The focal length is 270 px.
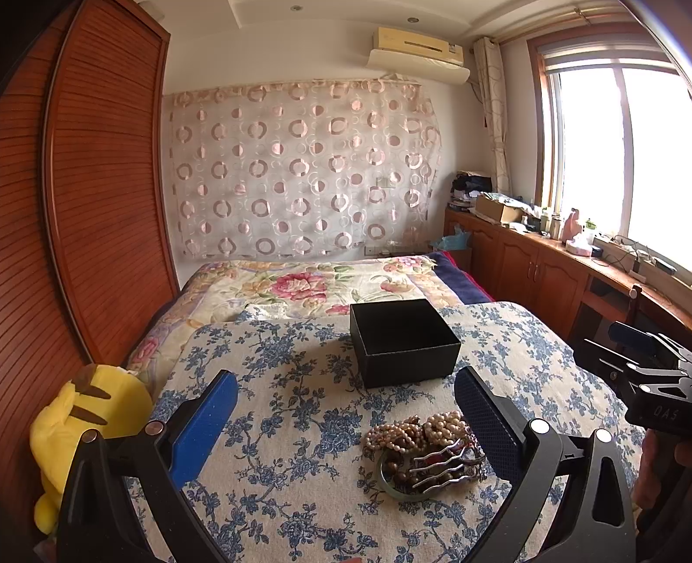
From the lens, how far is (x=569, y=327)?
3.488 feet

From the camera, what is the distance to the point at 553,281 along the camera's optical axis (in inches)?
46.61

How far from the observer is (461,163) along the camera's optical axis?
7.023 ft

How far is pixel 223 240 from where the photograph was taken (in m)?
2.065

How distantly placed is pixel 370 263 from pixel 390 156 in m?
1.082

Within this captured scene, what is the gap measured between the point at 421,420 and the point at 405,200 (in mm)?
2131

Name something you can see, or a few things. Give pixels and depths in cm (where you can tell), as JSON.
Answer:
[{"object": "slatted wooden wardrobe", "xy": [99, 195]}, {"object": "open black box", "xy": [403, 343], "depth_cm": 41.1}, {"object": "bed", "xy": [303, 282], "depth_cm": 132.2}, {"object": "yellow plush toy", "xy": [81, 430]}, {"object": "pale green bangle", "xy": [390, 483]}, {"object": "silver wavy-toothed hair clip", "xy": [447, 465], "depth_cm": 20.2}]

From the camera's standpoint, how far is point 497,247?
5.449ft

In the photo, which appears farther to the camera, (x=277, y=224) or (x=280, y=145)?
(x=277, y=224)

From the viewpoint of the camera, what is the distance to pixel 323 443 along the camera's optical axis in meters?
0.247

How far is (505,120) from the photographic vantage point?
1670 millimetres

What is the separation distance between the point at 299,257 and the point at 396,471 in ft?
6.966

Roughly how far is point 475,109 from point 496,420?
9.143 feet

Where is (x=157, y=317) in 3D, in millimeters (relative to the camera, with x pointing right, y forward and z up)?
(-798, 925, -141)

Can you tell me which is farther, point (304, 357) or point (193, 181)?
point (193, 181)

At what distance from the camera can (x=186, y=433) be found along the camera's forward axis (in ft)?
0.201

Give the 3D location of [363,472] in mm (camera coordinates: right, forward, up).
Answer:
(17, 214, -186)

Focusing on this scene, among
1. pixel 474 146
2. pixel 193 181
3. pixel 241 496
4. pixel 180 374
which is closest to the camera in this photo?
pixel 241 496
